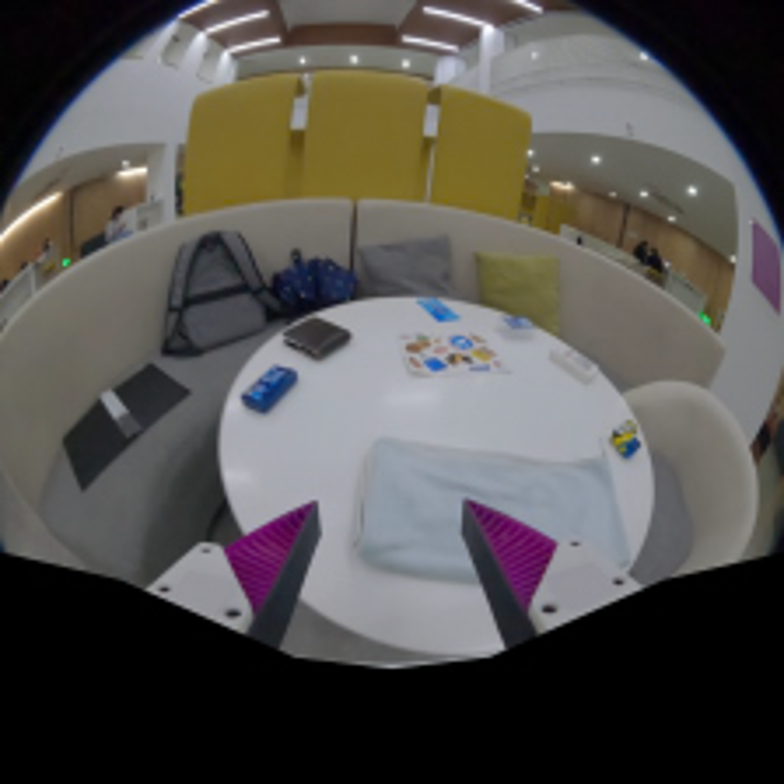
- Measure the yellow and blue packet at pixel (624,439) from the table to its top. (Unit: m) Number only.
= 0.028
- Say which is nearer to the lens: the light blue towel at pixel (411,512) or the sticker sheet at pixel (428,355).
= light blue towel
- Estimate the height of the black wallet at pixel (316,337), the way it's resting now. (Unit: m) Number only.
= 0.024
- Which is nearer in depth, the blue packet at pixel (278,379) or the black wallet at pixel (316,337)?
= blue packet
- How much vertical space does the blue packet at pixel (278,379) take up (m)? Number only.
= 0.023
